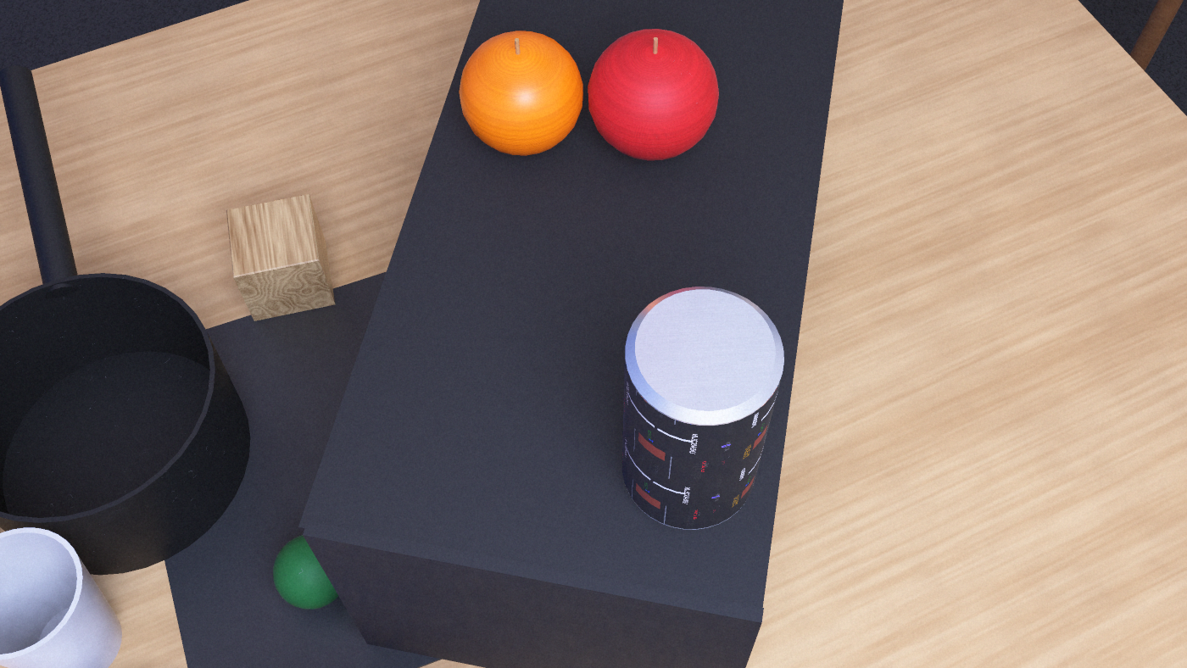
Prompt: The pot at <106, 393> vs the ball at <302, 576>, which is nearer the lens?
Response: the ball

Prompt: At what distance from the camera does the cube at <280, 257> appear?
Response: 82.3 cm

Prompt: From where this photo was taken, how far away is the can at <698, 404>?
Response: 48.6 cm

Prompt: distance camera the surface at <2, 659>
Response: 64.9 cm

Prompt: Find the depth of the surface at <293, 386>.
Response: 83.8 cm

